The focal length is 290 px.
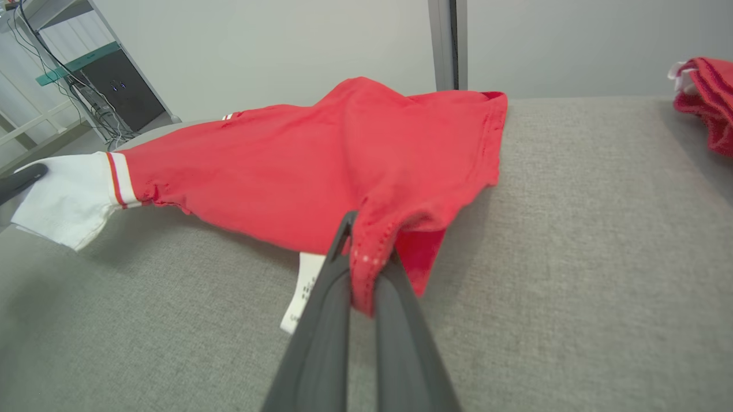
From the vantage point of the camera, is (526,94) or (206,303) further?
(526,94)

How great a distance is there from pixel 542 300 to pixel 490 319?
0.091 feet

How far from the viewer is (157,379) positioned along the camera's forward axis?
0.526 feet

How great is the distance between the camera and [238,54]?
746 mm

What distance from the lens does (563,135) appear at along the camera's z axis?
0.764 ft

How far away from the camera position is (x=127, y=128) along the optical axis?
169.3 cm

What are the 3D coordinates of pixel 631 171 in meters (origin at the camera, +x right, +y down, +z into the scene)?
(0.179, -0.023, 0.186)

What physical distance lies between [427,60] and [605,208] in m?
0.506

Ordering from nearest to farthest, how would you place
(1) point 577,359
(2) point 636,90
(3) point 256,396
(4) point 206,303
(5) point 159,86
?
1. (1) point 577,359
2. (3) point 256,396
3. (4) point 206,303
4. (2) point 636,90
5. (5) point 159,86

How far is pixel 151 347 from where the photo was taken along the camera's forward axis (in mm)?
176

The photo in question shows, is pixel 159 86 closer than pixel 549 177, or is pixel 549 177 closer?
pixel 549 177

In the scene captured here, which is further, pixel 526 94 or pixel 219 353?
pixel 526 94

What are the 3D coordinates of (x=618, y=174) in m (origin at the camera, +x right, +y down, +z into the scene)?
(0.171, -0.021, 0.187)

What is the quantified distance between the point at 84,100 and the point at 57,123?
866mm

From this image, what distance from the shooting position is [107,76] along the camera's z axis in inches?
62.35

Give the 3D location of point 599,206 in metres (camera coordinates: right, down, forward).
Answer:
(0.144, 0.000, 0.171)

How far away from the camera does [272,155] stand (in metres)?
0.246

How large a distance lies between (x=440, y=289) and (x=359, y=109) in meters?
0.170

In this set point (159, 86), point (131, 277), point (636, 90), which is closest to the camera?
point (131, 277)

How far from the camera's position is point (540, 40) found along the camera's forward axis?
0.481m

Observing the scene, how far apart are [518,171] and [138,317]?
0.961 ft

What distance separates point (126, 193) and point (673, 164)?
404mm

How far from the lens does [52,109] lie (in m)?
1.978
